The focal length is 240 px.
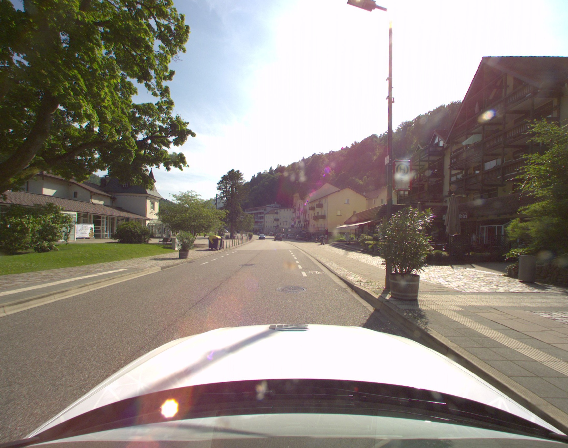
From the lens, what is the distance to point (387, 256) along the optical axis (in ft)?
16.7

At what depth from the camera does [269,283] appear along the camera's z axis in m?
7.41

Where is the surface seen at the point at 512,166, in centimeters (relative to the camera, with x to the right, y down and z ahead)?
(1774, -436, 1878)

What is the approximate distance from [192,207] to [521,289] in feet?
90.1

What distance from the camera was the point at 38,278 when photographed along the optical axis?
7233mm

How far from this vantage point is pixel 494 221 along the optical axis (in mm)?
22529

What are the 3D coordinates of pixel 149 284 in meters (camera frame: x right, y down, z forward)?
(-4.28, 1.91, 7.59)

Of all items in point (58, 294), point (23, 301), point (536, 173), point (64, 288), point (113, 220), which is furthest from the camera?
point (113, 220)

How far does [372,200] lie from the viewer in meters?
73.0

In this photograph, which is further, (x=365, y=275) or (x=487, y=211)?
(x=487, y=211)

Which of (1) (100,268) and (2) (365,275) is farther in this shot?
(1) (100,268)

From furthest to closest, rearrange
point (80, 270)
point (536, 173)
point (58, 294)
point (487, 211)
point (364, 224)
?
point (364, 224)
point (487, 211)
point (80, 270)
point (536, 173)
point (58, 294)

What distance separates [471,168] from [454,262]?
62.4 feet

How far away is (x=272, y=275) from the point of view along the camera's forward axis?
9068 mm

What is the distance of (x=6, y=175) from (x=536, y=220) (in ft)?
71.5

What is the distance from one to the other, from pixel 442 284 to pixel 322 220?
201ft

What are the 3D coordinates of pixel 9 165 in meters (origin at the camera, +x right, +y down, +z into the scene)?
(-13.07, -2.74, 11.64)

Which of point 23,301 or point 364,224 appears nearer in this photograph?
point 23,301

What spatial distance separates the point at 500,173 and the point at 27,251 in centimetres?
3303

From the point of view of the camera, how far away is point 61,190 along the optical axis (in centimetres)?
3556

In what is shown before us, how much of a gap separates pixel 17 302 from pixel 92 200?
40837 millimetres

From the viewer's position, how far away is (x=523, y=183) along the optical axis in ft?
27.8

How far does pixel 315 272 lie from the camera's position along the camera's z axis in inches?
377
